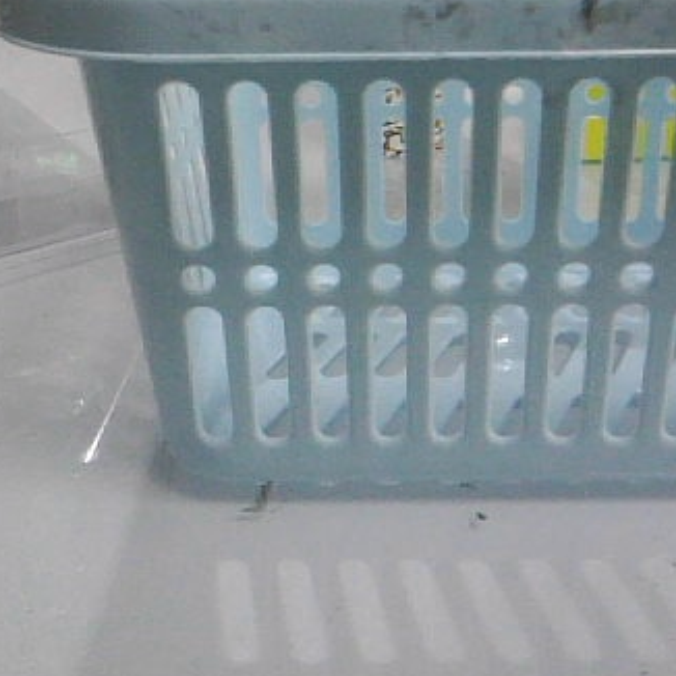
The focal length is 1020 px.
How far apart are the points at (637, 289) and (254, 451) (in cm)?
13.7
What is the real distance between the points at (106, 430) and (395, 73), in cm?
19.9
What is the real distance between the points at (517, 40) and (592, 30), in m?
0.019
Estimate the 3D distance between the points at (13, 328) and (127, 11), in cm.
25.4
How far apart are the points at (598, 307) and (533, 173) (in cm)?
5.0
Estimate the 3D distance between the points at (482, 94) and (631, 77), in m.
0.041
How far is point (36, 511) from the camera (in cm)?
35.0
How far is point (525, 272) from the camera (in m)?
0.310
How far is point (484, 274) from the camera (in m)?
0.310
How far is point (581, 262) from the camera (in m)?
0.306
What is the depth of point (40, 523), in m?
0.344
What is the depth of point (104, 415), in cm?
39.9
